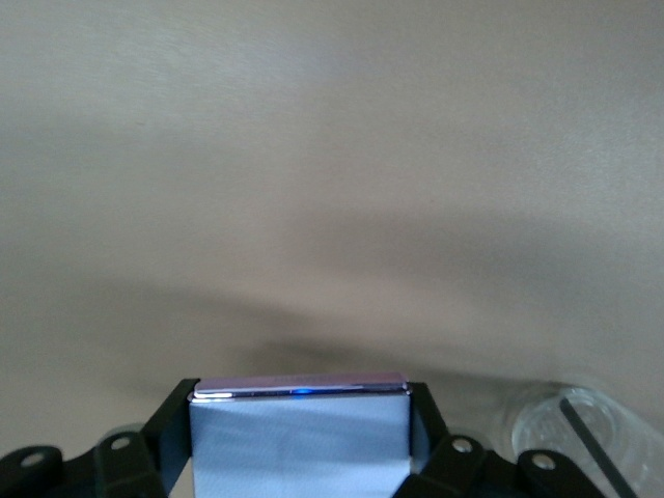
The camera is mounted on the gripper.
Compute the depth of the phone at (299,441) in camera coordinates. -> 5.2 in
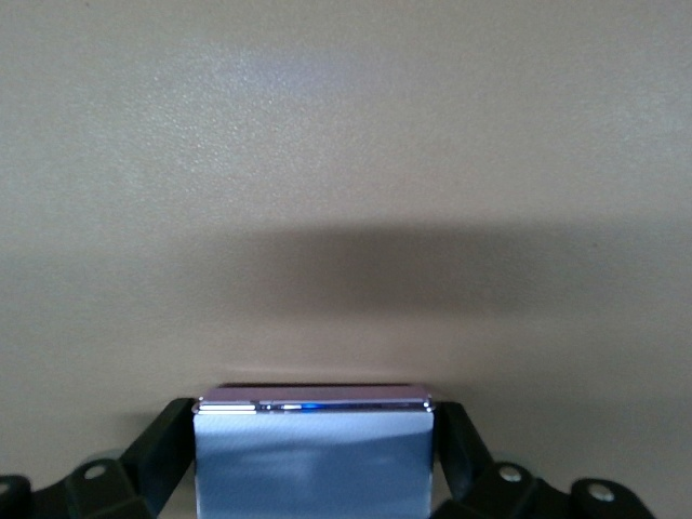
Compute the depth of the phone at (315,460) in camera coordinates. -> 4.9 in
